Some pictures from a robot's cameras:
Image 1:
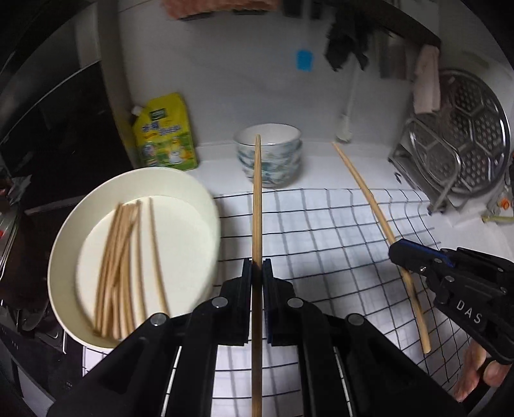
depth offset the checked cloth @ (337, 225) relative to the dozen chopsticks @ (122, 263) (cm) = 8.7
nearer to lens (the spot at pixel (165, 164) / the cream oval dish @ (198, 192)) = cream oval dish @ (198, 192)
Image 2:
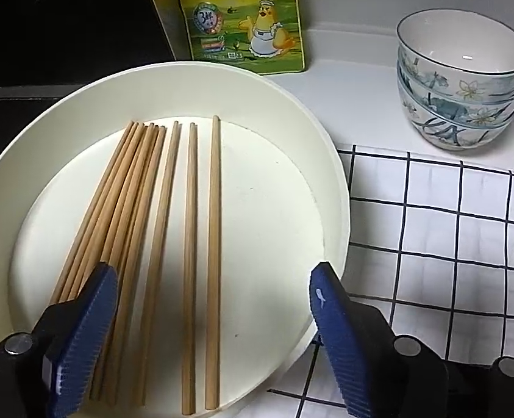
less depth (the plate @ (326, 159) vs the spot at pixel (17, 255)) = plate @ (326, 159)
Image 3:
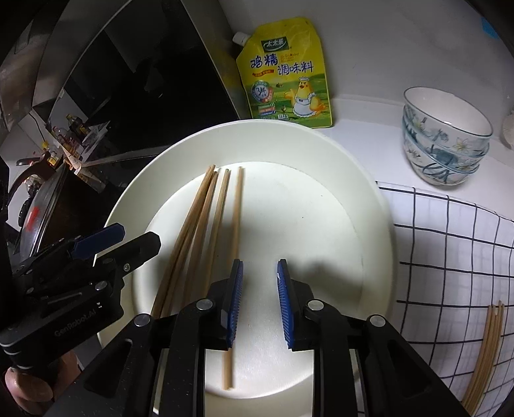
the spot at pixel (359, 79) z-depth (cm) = 22.0
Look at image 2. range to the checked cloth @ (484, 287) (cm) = 24.3
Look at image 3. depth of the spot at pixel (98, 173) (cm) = 53.0
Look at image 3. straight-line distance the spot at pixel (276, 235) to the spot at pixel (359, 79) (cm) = 25.2
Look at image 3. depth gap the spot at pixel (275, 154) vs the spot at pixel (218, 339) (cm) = 16.0
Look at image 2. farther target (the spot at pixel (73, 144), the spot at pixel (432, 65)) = spot at pixel (73, 144)
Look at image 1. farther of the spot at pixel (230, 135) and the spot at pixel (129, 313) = spot at pixel (230, 135)
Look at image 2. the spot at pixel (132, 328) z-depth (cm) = 24.0
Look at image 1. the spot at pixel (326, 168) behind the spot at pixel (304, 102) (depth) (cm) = 6.5
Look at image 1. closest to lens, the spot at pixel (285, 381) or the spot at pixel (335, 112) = spot at pixel (285, 381)
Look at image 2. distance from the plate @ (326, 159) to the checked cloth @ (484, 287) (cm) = 16.1
